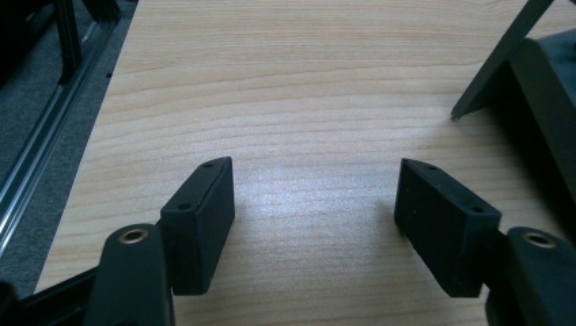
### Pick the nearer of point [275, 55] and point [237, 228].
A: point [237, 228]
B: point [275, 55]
A

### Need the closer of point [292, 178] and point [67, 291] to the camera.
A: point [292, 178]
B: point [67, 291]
B

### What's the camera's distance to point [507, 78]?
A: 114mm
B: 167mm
A

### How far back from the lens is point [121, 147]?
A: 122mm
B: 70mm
A

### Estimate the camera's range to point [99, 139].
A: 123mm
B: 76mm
A

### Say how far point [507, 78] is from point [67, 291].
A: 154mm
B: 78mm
A

